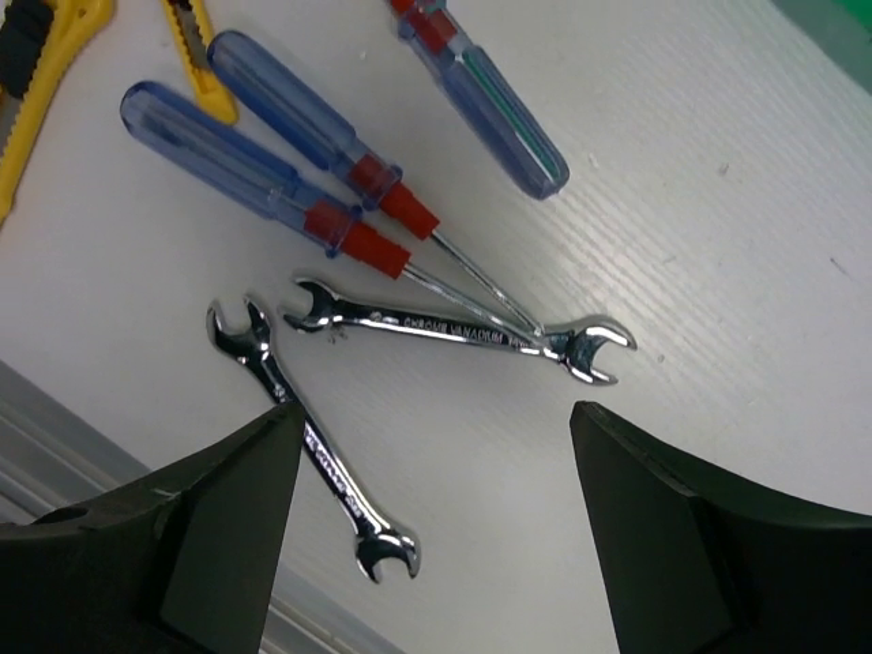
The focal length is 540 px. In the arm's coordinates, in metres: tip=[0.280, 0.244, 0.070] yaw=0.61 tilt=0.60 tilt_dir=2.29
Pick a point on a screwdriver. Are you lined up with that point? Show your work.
Screwdriver: pixel (247, 68)
Going straight down, the gripper lands at: (450, 340)
Gap right in the image ≈ -0.073 m
Gap up in the image ≈ 0.105 m
Image right, in the arm's axes = (cos(yaw), sin(yaw)) = (cos(0.61), sin(0.61)) = (0.820, 0.573)
Image up, in the arm's axes = (-sin(yaw), cos(yaw)) = (-0.573, 0.820)
Move = gap right × image right + gap up × image up = -0.073 × (0.820, 0.573) + 0.105 × (-0.573, 0.820) = (-0.120, 0.044) m
Goal = tip + move = (0.280, 0.244) + (-0.120, 0.044) = (0.160, 0.288) m
Length of the move = √((-0.120)² + 0.044²) = 0.128 m
Lined up (within 0.02 m)? 0.128 ≥ 0.02, so no
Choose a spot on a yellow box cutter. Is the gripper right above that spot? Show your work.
Yellow box cutter: pixel (44, 33)
Going straight down, the gripper lands at: (450, 340)
Gap right in the image ≈ -0.148 m
Gap up in the image ≈ 0.118 m
Image right, in the arm's axes = (cos(yaw), sin(yaw)) = (cos(0.61), sin(0.61)) = (0.820, 0.573)
Image up, in the arm's axes = (-sin(yaw), cos(yaw)) = (-0.573, 0.820)
Move = gap right × image right + gap up × image up = -0.148 × (0.820, 0.573) + 0.118 × (-0.573, 0.820) = (-0.189, 0.012) m
Goal = tip + move = (0.280, 0.244) + (-0.189, 0.012) = (0.091, 0.256) m
Length of the move = √((-0.189)² + 0.012²) = 0.189 m
Lined up (within 0.02 m)? 0.189 ≥ 0.02, so no
